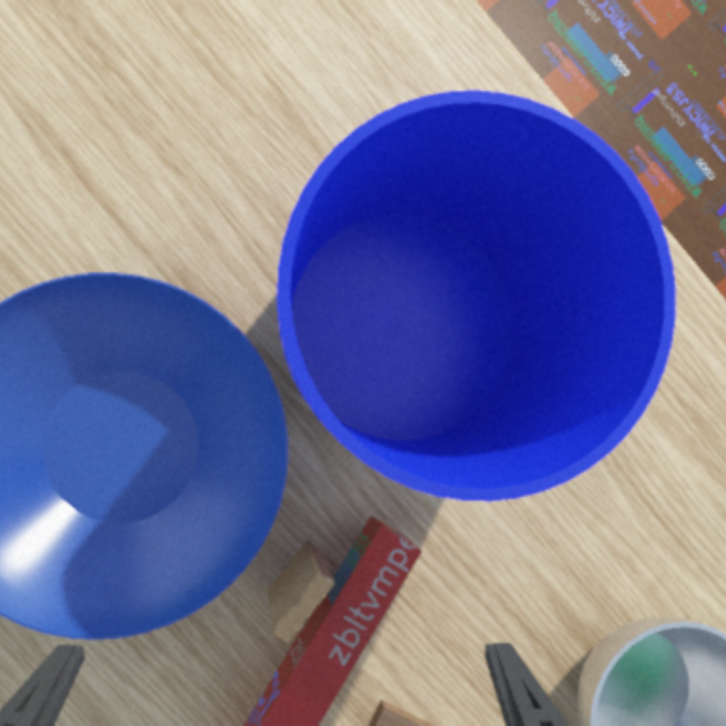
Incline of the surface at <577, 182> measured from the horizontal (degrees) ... 87°
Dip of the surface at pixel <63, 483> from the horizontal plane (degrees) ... 1°
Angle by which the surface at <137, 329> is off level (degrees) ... 40°
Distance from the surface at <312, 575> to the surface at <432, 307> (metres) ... 0.128m
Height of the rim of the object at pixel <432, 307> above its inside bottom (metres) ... 0.103m
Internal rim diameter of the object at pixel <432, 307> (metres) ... 0.115m
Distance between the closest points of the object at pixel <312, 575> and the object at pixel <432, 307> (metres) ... 0.046m
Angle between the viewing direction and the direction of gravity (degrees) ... 10°
